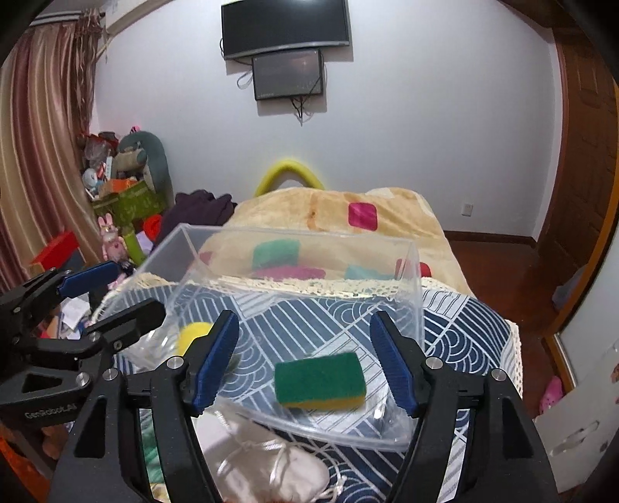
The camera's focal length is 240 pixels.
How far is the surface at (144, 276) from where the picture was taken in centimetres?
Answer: 20.4
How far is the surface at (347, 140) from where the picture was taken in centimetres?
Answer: 128.4
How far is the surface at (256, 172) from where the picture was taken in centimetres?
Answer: 147.2
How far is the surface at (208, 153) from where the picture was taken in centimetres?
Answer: 141.0
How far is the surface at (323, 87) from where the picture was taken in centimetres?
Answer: 110.9
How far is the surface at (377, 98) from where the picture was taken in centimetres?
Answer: 110.0
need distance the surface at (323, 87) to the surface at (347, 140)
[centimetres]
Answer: 35.7
